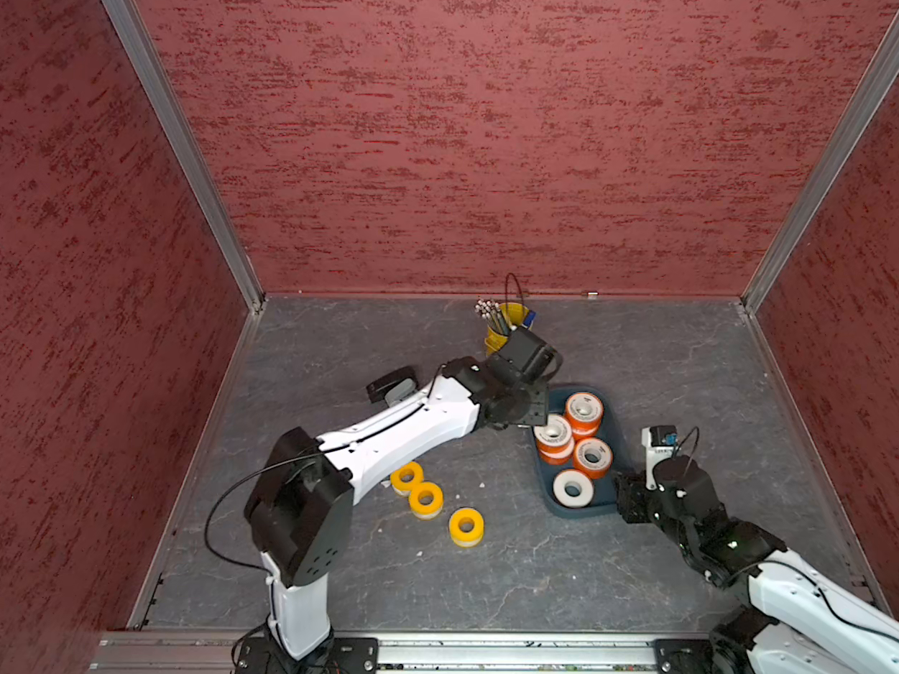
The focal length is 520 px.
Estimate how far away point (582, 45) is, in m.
0.830
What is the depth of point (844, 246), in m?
0.964
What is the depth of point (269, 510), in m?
0.494
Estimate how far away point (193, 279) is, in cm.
102.0
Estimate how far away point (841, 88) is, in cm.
89.5
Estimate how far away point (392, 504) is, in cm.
91.2
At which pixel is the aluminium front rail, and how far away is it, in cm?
(592, 663), 76.8 cm
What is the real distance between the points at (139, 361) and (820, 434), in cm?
126.0
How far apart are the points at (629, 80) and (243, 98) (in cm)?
66.4
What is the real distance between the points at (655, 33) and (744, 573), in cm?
78.1
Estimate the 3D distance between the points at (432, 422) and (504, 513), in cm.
42.2
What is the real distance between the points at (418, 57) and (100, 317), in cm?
63.1
